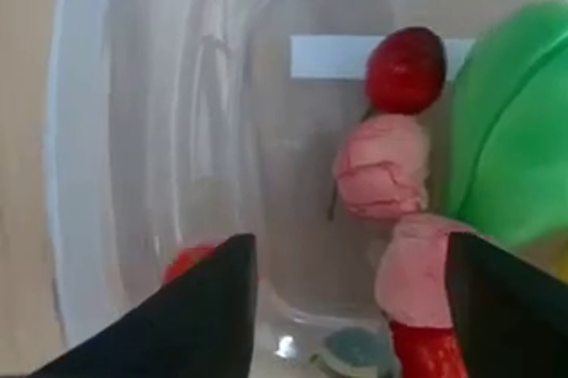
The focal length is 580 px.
Depth estimate for the red cherry at pixel [406, 73], please. I'd estimate 0.138 metres.
Looking at the picture, what's the actual width of the red cherry at pixel [406, 73]? 0.019 metres or so.
